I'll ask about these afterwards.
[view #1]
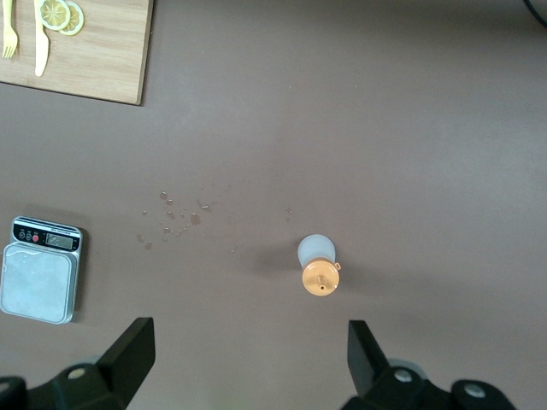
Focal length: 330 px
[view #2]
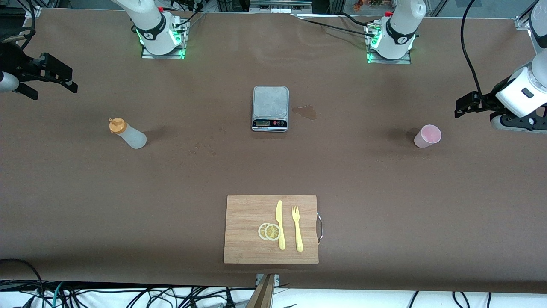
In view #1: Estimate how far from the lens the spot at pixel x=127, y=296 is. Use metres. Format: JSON {"result_m": 0.675}
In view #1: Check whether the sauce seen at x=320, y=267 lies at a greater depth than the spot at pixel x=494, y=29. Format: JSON {"result": false}
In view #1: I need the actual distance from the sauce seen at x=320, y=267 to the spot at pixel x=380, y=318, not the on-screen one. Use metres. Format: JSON {"result_m": 0.252}
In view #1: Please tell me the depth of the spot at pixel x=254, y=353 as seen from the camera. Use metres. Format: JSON {"result_m": 0.667}
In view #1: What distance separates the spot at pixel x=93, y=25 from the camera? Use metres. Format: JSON {"result_m": 0.603}
